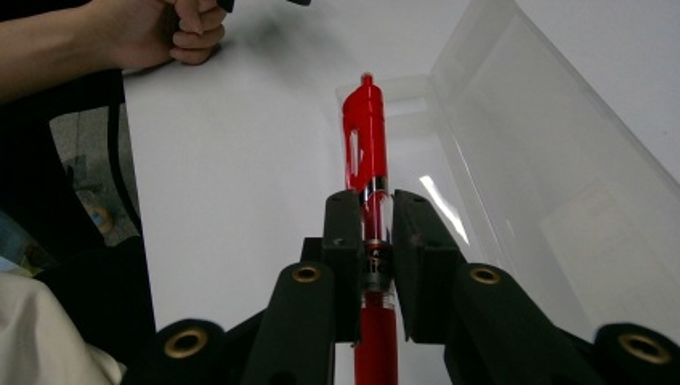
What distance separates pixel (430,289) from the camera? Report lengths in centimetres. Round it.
approx. 7 centimetres
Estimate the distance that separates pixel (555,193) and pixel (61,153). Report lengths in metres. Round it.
approx. 1.74 metres
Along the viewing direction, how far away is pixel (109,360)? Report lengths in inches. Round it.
approx. 10 inches
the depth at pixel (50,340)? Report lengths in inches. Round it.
approx. 10 inches
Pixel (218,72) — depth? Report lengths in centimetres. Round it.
approx. 33 centimetres
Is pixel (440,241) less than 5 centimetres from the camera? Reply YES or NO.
NO
